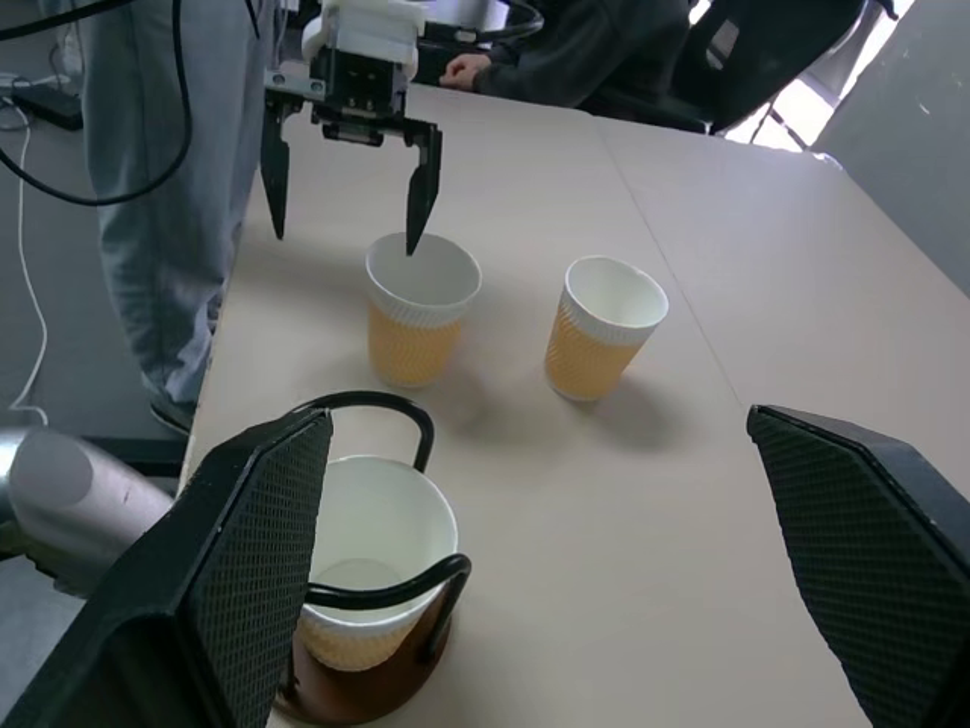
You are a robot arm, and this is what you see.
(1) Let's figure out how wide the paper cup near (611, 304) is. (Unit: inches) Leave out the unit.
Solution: 2.4
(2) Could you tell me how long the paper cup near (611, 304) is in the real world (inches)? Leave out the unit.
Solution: 4.0
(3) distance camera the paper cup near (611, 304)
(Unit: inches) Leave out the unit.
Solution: 17.2
